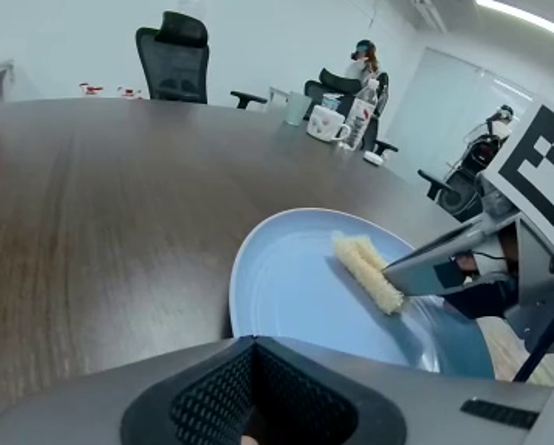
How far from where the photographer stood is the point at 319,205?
13.90 inches

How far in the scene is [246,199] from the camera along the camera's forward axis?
0.979 ft

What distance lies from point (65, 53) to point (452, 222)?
2.916m

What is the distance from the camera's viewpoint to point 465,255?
0.470 ft

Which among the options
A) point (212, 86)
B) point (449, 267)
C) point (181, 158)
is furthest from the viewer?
point (212, 86)

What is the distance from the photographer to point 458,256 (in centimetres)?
14.7

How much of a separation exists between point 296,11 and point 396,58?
8.162 feet

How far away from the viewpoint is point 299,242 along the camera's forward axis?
0.239 metres

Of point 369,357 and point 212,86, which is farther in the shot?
point 212,86

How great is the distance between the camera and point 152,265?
17.1cm

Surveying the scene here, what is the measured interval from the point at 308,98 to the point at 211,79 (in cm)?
214.1

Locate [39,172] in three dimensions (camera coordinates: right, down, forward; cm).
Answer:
(-28.2, -6.1, 19.6)

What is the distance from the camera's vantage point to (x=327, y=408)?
0.210ft

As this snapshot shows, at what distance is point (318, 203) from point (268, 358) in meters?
0.289

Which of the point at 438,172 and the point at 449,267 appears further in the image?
the point at 438,172

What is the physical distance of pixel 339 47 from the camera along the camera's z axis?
3021mm

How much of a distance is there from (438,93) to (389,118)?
1079 mm

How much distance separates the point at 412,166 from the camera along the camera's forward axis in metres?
4.077

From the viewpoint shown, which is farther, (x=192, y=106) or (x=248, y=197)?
(x=192, y=106)

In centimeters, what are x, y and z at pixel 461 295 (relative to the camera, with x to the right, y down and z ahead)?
(15.5, 5.9, 16.7)

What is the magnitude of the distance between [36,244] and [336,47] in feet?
13.221

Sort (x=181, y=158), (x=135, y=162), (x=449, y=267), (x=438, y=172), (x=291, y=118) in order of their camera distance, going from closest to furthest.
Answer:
1. (x=449, y=267)
2. (x=135, y=162)
3. (x=181, y=158)
4. (x=291, y=118)
5. (x=438, y=172)

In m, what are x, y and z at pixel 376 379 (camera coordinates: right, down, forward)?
(0.035, 0.052, 0.068)
